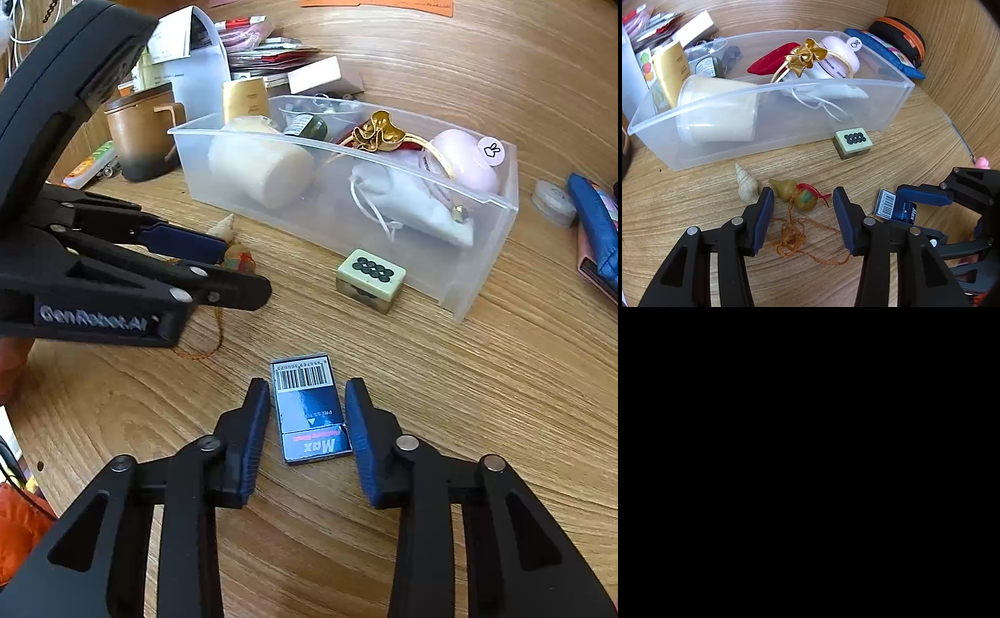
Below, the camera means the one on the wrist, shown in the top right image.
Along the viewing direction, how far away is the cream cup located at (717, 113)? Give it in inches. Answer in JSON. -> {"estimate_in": 3.4}
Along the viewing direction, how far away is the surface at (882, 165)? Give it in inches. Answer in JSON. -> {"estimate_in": 6.2}
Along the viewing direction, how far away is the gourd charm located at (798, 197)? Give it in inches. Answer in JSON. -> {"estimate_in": 4.4}
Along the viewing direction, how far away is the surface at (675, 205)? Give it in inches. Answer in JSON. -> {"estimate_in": 3.9}
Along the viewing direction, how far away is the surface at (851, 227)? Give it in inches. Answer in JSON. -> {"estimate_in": 3.0}
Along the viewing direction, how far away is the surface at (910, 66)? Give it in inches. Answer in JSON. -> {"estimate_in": 9.5}
